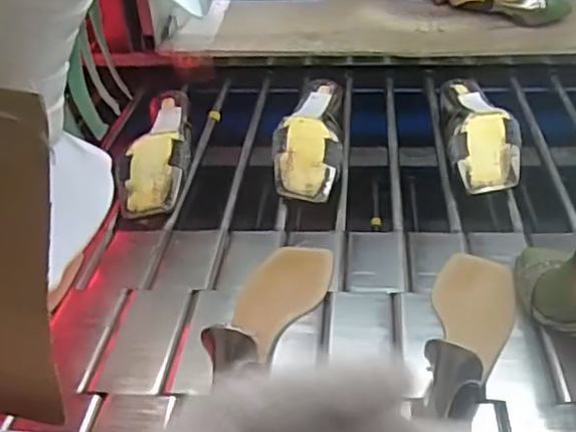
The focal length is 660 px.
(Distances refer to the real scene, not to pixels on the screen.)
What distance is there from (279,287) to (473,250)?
0.211m

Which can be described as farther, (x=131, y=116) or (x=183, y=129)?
(x=131, y=116)

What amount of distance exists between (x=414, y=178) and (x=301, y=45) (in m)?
0.309

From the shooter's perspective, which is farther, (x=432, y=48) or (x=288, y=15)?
(x=288, y=15)

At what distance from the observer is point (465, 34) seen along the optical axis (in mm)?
1033

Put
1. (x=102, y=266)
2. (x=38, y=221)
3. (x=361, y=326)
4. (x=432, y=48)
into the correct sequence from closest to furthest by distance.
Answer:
(x=38, y=221), (x=361, y=326), (x=102, y=266), (x=432, y=48)

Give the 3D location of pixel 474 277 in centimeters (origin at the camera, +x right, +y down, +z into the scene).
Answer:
(18.1, 6.0, 62.9)

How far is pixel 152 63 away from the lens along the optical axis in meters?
1.017

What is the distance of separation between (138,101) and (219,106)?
0.446 feet

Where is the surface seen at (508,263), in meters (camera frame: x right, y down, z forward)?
(0.220, 0.048, 0.648)

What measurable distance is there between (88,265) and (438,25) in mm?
694

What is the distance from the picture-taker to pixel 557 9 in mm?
1025

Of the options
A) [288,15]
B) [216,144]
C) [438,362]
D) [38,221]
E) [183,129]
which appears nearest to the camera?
[38,221]

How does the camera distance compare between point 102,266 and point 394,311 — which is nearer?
point 394,311

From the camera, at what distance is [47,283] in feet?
1.368

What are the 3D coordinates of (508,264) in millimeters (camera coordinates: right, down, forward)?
(219, 48, 644)

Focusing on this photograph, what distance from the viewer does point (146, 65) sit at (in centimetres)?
101.8

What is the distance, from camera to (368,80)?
1.052 m

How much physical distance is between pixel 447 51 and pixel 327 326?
58.5cm

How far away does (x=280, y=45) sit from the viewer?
1.014 metres

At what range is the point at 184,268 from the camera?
67.3 cm

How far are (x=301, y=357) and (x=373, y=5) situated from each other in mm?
745

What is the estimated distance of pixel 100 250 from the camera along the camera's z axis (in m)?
0.710
